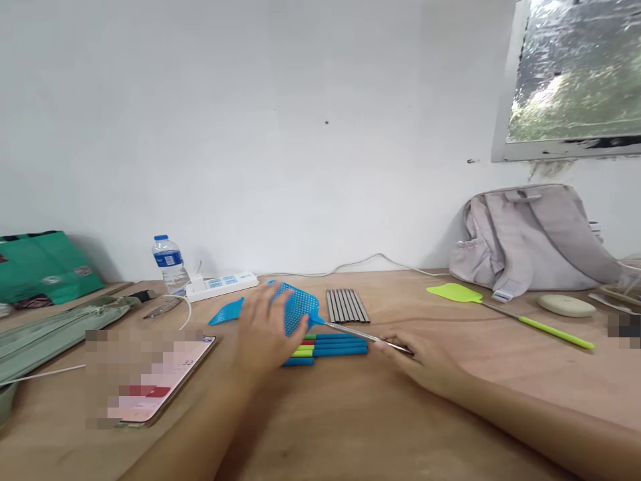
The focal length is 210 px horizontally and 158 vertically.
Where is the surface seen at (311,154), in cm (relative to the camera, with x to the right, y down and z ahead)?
(-2.8, -32.9, 62.4)

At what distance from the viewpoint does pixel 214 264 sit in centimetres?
74.1

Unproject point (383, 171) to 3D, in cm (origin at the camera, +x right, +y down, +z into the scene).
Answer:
(18.8, -27.0, 64.3)

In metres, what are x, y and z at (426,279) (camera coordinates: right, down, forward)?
(0.317, 0.156, 0.643)

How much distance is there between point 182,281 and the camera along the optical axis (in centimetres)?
64.2

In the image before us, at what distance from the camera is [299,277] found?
711mm

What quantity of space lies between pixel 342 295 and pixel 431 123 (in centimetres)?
67.6

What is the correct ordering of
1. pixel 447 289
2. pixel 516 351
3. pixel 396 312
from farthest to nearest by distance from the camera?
pixel 447 289
pixel 396 312
pixel 516 351

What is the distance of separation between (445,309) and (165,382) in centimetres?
53.8

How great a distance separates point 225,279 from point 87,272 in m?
0.481

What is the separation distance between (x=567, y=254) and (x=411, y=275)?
0.372m

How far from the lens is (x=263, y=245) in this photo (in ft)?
2.367

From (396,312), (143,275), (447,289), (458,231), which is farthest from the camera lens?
(143,275)

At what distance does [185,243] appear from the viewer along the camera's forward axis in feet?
2.407

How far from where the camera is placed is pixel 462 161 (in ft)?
2.102

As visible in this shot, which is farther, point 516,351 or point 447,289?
point 447,289

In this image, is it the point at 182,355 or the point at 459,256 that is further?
the point at 459,256

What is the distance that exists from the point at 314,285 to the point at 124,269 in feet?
2.363

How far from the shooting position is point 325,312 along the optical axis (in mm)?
481

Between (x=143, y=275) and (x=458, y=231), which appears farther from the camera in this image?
(x=143, y=275)

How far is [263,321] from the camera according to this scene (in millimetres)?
267

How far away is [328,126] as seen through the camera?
1.962 feet

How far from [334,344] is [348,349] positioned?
27 millimetres
